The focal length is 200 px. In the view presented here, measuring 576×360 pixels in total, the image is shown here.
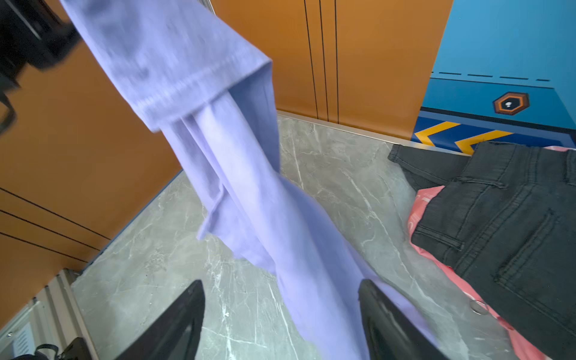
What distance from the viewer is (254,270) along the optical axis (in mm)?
412

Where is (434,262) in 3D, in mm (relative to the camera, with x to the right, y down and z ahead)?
(263, 142, 346)

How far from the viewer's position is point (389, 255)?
0.370m

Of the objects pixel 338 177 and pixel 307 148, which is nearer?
pixel 338 177

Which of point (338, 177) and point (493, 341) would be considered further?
point (338, 177)

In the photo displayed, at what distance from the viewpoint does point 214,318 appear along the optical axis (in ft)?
1.244

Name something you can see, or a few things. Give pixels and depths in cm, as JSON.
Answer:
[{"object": "pink garment", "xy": [425, 199], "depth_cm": 35.7}]

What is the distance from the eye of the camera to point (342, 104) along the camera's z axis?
1.910 ft

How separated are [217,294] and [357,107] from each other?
54.6 centimetres

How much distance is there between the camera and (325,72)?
1.772 feet

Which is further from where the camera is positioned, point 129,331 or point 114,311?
point 114,311

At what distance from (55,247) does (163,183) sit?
11.16 inches

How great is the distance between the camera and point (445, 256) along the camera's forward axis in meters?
0.276

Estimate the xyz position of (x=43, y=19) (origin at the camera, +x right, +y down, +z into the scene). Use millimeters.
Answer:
(-157, -96, 133)

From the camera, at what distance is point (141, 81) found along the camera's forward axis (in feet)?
0.437

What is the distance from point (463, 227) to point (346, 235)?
0.602 feet

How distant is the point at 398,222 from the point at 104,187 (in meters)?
0.732

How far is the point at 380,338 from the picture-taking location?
0.256 ft
